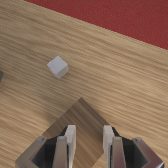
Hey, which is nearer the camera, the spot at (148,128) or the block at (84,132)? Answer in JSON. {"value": "block at (84,132)"}
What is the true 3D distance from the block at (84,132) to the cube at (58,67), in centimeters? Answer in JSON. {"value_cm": 10.0}
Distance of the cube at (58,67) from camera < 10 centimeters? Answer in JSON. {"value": false}
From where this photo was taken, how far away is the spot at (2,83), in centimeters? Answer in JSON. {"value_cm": 20.7}
